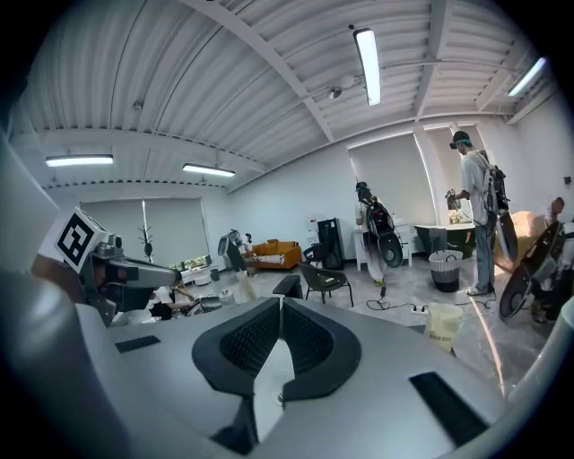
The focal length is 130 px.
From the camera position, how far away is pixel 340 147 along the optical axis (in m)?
2.608

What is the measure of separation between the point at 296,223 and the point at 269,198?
3.428 ft

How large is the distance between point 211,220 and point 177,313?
2.856 metres

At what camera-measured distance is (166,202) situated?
2998 millimetres

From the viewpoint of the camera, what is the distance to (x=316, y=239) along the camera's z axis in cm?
283.3

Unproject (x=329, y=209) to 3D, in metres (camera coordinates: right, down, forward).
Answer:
(1.006, -0.453, 2.898)

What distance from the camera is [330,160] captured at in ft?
9.050

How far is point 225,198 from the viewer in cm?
435.5

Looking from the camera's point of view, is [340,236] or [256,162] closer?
[340,236]

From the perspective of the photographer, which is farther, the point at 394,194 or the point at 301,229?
the point at 301,229

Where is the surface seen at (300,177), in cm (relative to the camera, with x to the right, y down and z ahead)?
(40.5, -125.7, 314.7)

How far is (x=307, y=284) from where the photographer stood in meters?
2.265

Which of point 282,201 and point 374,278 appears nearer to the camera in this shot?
point 374,278

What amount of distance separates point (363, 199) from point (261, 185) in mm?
2828

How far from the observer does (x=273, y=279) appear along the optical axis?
276.0 cm

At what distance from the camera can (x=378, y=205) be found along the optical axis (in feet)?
5.065

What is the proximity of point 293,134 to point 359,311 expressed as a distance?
10.168 feet

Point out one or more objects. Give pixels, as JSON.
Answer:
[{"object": "cup", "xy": [442, 324]}]
